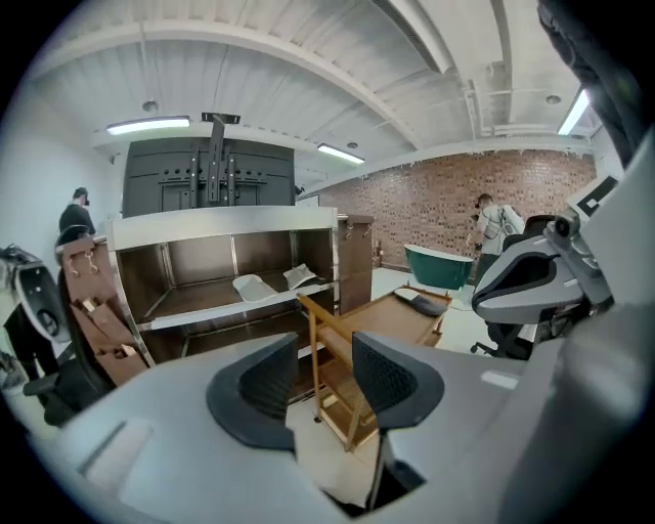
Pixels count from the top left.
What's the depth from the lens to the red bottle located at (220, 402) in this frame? There isn't a red bottle in this view.
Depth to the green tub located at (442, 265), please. about 2.24 metres
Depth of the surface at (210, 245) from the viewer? about 0.69 metres
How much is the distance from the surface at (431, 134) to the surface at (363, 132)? about 1.35 metres
